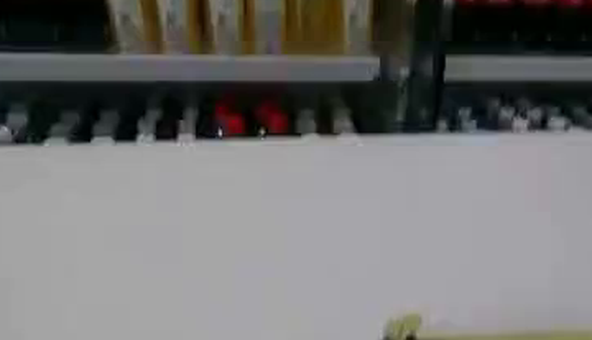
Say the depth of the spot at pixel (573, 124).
Roughly 1162 mm from the viewpoint.
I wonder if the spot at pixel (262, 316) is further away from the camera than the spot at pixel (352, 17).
No
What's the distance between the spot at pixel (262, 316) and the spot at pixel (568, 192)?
253 mm
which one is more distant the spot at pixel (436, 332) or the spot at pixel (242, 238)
Probably the spot at pixel (242, 238).
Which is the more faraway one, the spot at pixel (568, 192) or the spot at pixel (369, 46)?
The spot at pixel (369, 46) lies farther out.
